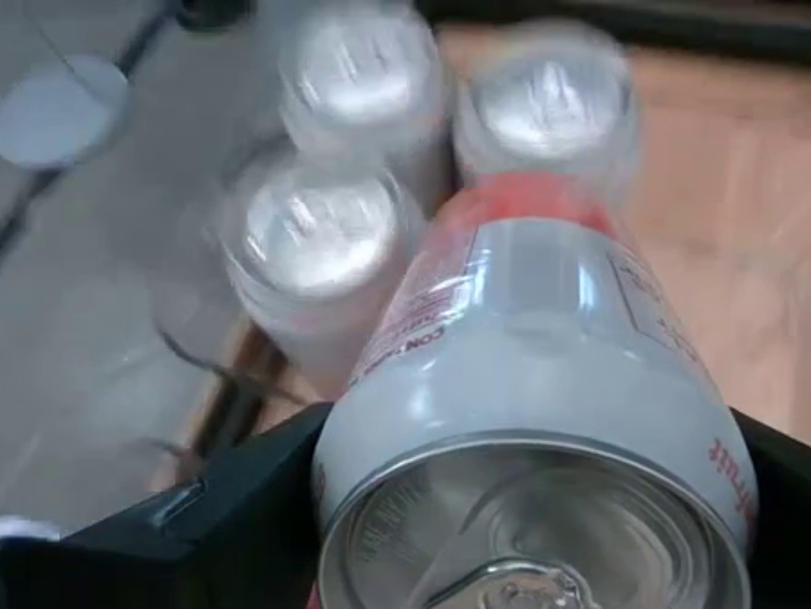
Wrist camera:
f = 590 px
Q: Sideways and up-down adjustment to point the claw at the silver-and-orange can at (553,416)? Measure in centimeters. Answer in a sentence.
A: The planar move that aligns the end effector with the silver-and-orange can at (553,416) is 0.4 centimetres right and 2.1 centimetres up.
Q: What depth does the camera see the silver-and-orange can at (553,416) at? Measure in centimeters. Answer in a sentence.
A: The depth of the silver-and-orange can at (553,416) is 7.1 centimetres.
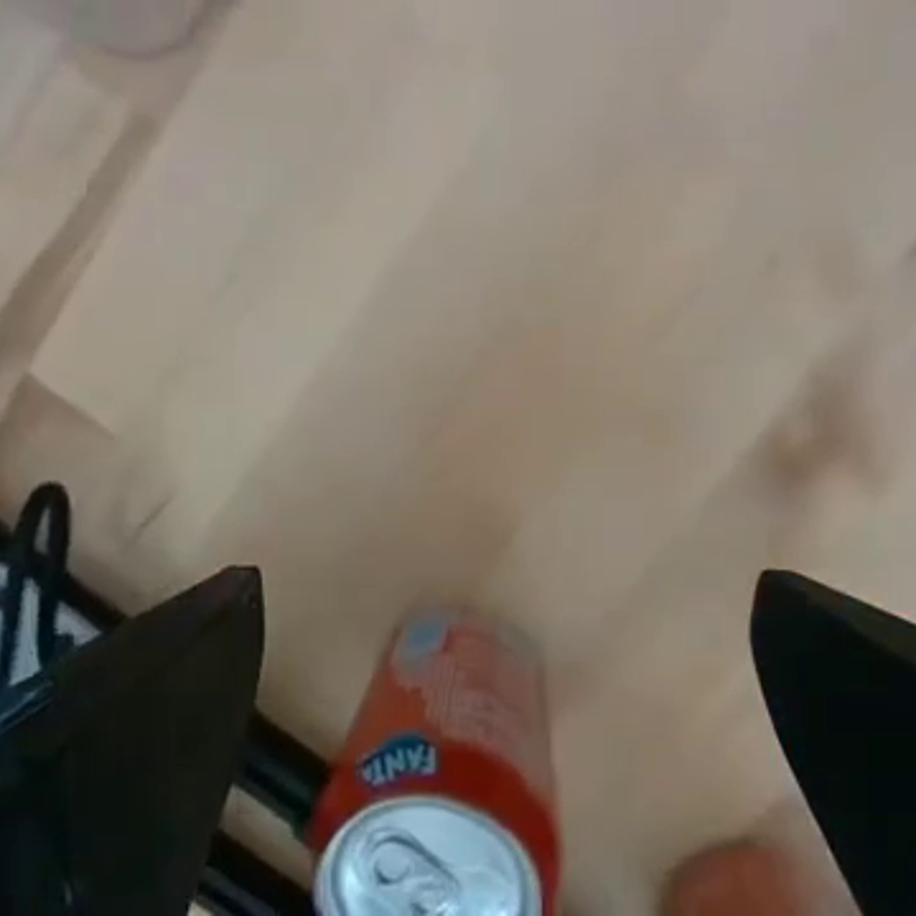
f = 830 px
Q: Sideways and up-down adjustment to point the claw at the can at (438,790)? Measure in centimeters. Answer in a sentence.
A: The planar move that aligns the end effector with the can at (438,790) is 0.3 centimetres left and 8.4 centimetres down.
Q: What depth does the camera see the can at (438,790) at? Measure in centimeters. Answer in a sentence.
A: The depth of the can at (438,790) is 19.6 centimetres.
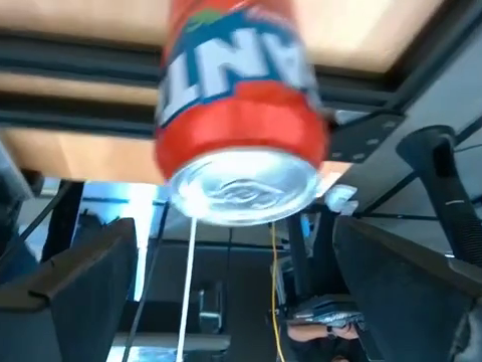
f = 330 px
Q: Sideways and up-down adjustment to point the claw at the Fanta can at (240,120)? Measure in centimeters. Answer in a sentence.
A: The planar move that aligns the end effector with the Fanta can at (240,120) is 0.3 centimetres right and 3.7 centimetres up.
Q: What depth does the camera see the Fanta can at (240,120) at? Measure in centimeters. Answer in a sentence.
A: The depth of the Fanta can at (240,120) is 10.3 centimetres.
